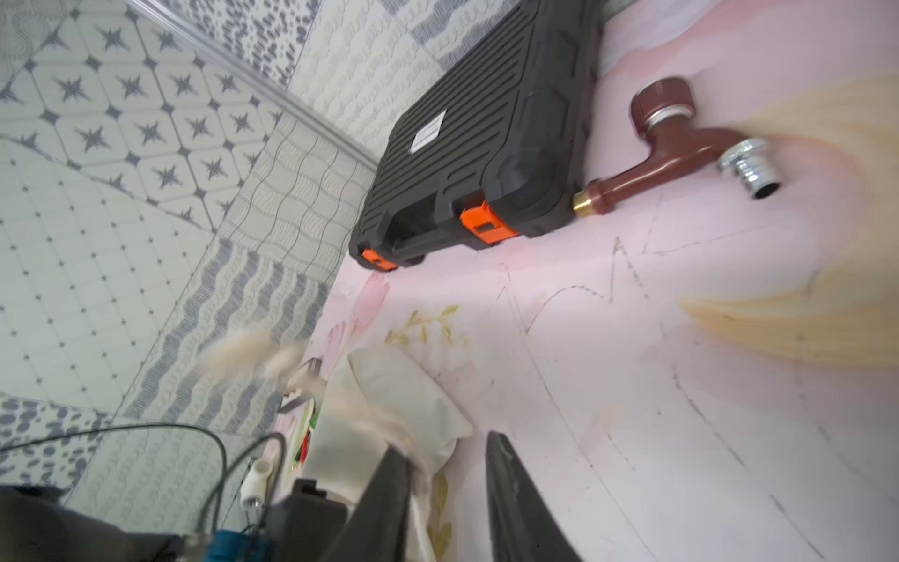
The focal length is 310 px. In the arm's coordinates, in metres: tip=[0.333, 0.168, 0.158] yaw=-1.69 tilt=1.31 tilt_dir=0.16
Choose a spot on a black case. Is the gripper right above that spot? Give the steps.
Black case: at (504, 155)
Spot straight below the gripper: (637, 508)
Error right in the picture ≈ 0.011 m, ignoring height (the point only appears left of the landing spot because of the viewpoint)
Error up in the picture ≈ 0.216 m
Picture right, in the arm's axes = (cos(yaw), sin(yaw)) = (cos(-1.69), sin(-1.69)) = (-0.119, -0.993)
Picture up, in the arm's axes = (-sin(yaw), cos(yaw)) = (0.993, -0.119)
Move = error right * picture right + error up * picture up = 0.011 * (-0.119, -0.993) + 0.216 * (0.993, -0.119) = (0.213, -0.037) m
New position = tip + move = (0.333, 0.168) + (0.213, -0.037) = (0.546, 0.131) m
Length of the move = sqrt(0.213^2 + (-0.037)^2) = 0.216 m
Lined up (within 0.02 m)? 0.216 >= 0.02, so no
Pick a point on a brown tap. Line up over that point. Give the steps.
Brown tap: at (685, 147)
Spot straight below the gripper: (637, 508)
Error right in the picture ≈ 0.110 m
Error up in the picture ≈ 0.170 m
Picture right, in the arm's axes = (cos(yaw), sin(yaw)) = (cos(-1.69), sin(-1.69)) = (-0.119, -0.993)
Picture up, in the arm's axes = (-sin(yaw), cos(yaw)) = (0.993, -0.119)
Move = error right * picture right + error up * picture up = 0.110 * (-0.119, -0.993) + 0.170 * (0.993, -0.119) = (0.156, -0.129) m
New position = tip + move = (0.333, 0.168) + (0.156, -0.129) = (0.489, 0.039) m
Length of the move = sqrt(0.156^2 + (-0.129)^2) = 0.202 m
Lined up to begin with (within 0.02 m)? 0.202 >= 0.02, so no
